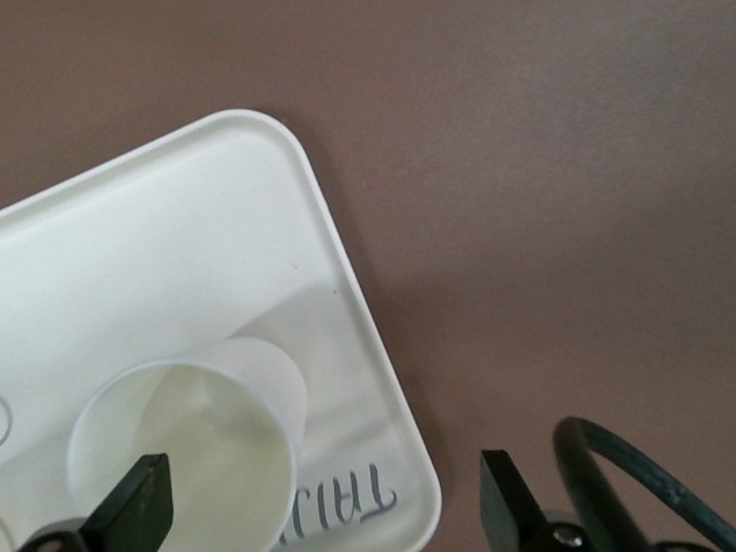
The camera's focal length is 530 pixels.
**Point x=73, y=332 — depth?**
25.3 centimetres

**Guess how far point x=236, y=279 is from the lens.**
24.5 centimetres

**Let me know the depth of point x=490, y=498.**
13.7 centimetres

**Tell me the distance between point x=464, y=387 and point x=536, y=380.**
3.3 centimetres

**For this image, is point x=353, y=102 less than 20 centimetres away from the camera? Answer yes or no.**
no

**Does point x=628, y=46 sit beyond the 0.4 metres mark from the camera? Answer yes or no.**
no

